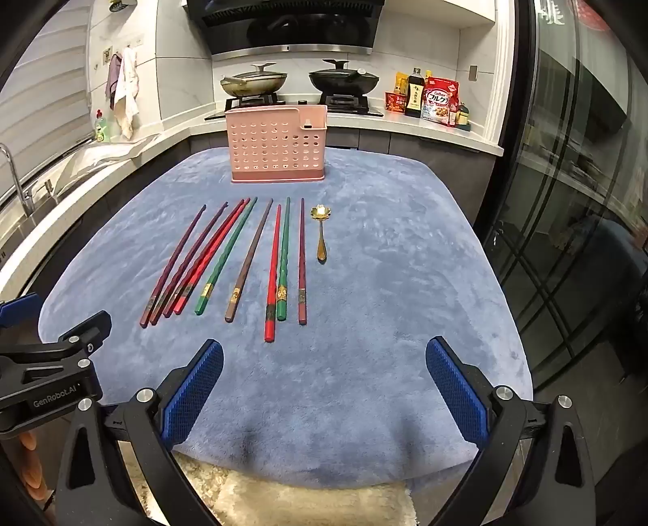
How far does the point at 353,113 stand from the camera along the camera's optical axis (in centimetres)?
86.7

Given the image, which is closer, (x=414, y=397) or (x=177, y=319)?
(x=414, y=397)

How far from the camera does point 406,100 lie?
3.212 ft

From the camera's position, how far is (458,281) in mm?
285

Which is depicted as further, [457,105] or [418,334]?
[457,105]

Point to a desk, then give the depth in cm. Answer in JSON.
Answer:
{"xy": [405, 304], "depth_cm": 25.8}

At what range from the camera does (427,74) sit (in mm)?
918

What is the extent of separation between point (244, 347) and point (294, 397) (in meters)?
0.07

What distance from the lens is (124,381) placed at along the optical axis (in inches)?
6.55

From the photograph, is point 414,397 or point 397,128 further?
point 397,128

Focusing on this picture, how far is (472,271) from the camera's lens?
302 mm

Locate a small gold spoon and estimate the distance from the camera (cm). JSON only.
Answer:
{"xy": [321, 233], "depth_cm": 33.9}

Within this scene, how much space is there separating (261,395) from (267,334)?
0.187 ft

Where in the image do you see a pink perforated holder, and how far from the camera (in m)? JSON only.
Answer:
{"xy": [278, 146], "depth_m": 0.412}

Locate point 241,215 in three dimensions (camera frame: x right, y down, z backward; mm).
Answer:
(-129, -86, -364)

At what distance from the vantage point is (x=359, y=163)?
22.04 inches

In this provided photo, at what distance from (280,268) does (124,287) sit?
212mm

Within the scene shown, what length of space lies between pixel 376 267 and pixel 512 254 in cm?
98.2

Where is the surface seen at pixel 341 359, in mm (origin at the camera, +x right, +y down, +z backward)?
(14, 76, -210)

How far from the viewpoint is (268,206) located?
0.38 metres
